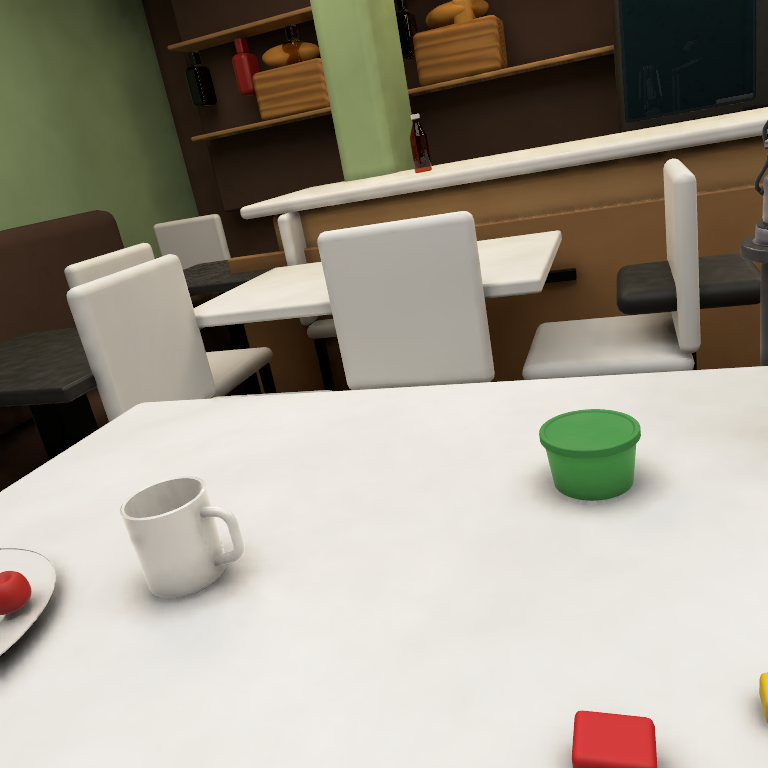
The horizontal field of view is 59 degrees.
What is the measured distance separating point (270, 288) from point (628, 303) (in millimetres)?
1120

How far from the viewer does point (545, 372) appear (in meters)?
1.847

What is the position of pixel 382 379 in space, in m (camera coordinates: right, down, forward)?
(-0.004, -0.012, 1.863)

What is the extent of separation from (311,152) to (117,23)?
1.408 meters

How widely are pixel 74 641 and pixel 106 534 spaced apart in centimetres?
20.8

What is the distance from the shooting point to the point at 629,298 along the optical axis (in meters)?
1.750

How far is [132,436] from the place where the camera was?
1159mm

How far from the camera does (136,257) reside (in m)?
2.495

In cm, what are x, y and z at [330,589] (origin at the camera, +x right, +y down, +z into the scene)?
(-5.1, 19.7, 65.1)

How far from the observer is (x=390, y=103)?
3103 millimetres

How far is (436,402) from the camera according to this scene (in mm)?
1054

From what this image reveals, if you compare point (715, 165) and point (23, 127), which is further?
point (23, 127)

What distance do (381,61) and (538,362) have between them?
6.041 feet

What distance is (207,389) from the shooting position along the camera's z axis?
2.065 meters

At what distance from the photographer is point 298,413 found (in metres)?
1.118

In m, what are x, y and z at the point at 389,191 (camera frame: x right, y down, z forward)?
(0.020, -0.712, 2.511)

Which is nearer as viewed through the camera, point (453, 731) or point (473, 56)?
point (453, 731)

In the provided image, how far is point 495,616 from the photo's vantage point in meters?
0.574

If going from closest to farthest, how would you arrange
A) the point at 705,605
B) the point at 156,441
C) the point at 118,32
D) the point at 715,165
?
1. the point at 705,605
2. the point at 156,441
3. the point at 715,165
4. the point at 118,32

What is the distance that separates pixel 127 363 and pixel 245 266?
1186 millimetres

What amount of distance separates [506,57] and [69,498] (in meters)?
3.380

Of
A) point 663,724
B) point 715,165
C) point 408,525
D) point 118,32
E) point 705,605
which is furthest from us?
point 118,32

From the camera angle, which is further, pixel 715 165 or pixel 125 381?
pixel 715 165
